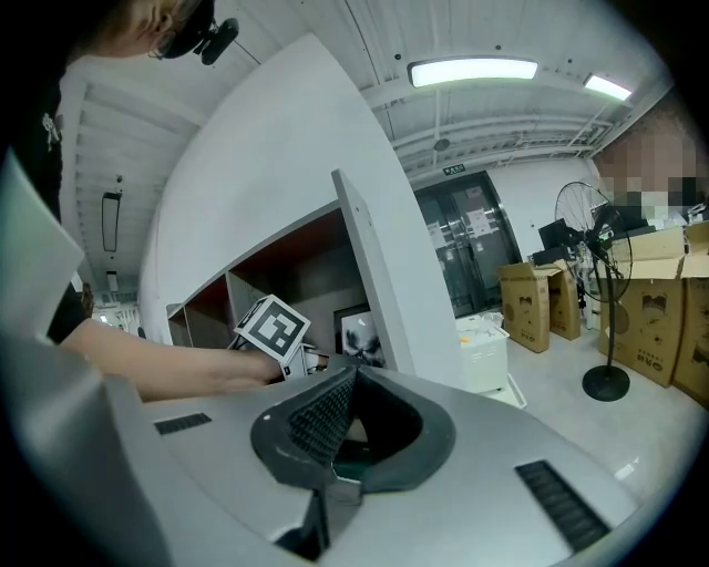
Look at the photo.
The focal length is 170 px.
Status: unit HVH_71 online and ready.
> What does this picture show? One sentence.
A fisheye view over a grey gripper shows a person reaching toward an open cabinet by a white wall, with a black standing fan and cardboard boxes on the right.
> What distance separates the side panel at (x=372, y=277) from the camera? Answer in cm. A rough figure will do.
around 18 centimeters
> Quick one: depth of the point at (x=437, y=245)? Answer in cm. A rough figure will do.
around 273 centimeters
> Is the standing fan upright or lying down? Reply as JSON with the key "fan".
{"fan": "upright"}
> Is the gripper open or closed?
The gripper's jaws look partly open, with a gap between them.
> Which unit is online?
The unit online is HVH_71.
